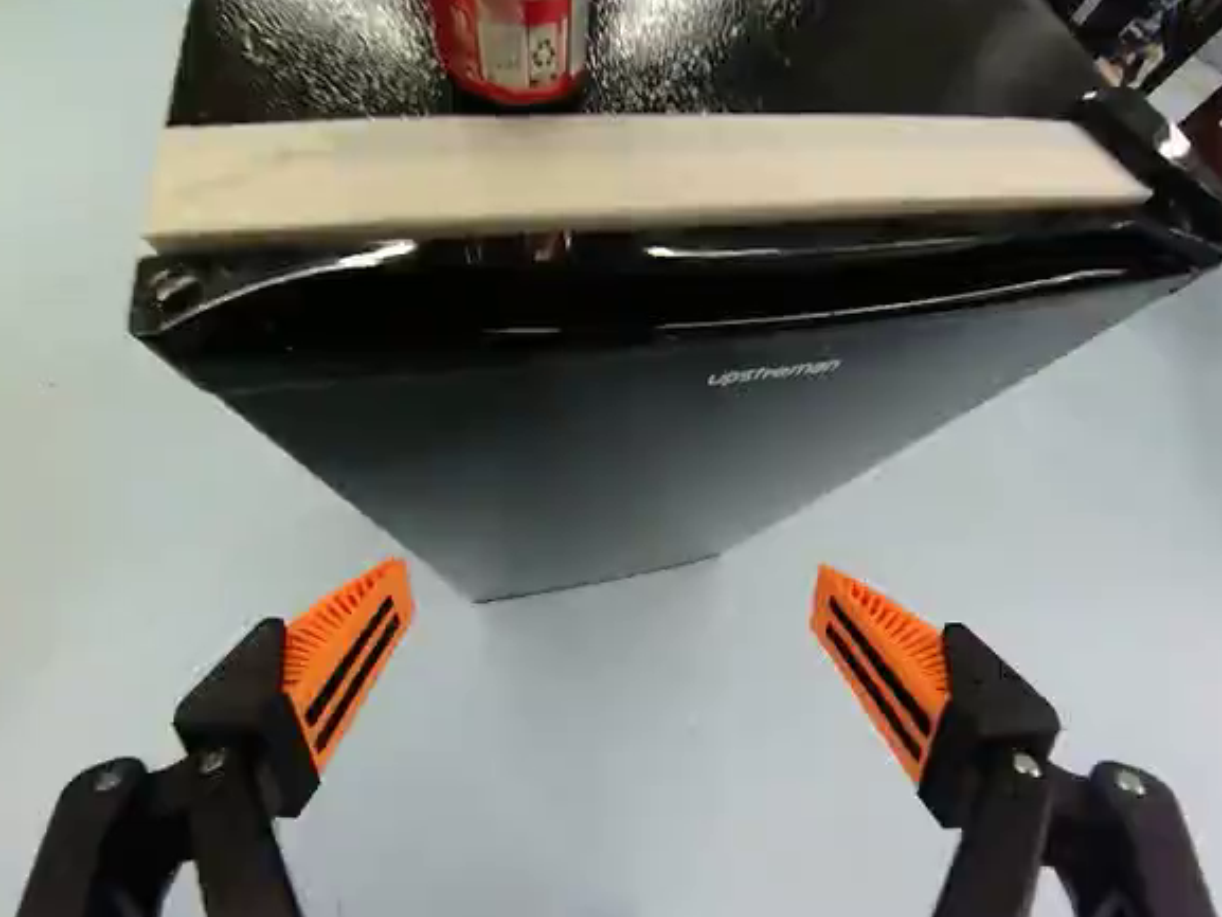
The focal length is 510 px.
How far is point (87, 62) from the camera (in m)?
1.215
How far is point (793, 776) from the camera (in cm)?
87.0
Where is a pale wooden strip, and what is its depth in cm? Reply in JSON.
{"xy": [642, 172], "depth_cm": 20.0}
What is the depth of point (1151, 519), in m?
1.182
